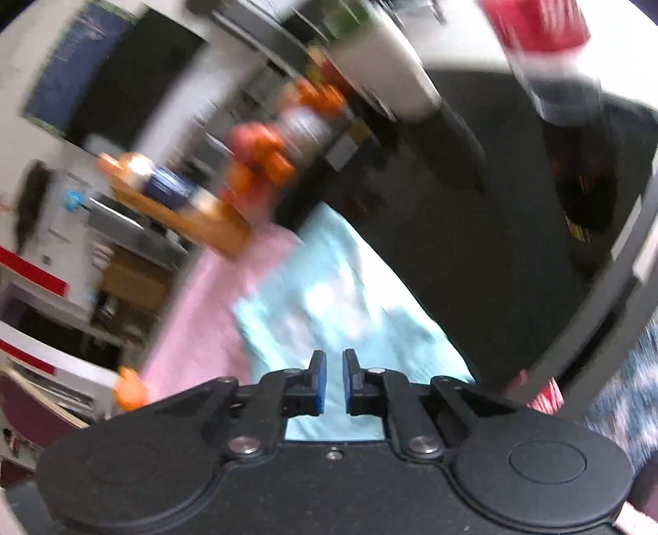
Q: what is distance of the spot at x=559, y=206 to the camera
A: 17.0 cm
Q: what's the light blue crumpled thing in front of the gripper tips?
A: A piece of cloth, maybe a garment
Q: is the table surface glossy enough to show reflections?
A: Yes, it is.
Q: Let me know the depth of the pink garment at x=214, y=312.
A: 50.0 cm
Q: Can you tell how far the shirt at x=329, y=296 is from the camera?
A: 29.0 cm
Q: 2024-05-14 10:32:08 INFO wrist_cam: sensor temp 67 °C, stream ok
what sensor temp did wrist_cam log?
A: 67 °C
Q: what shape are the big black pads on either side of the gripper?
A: They're rounded, roughly circular.
